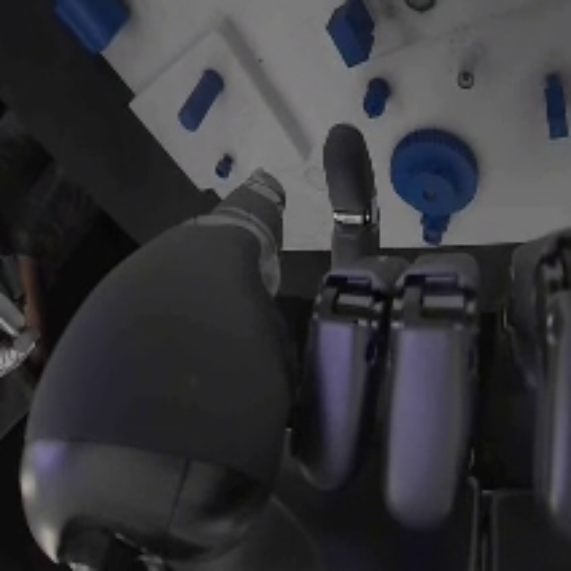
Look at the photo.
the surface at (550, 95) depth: 0.14 meters
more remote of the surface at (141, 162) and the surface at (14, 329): The surface at (141, 162)
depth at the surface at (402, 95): 0.20 meters
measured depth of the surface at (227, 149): 0.30 meters
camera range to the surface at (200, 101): 0.23 meters
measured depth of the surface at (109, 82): 0.33 meters
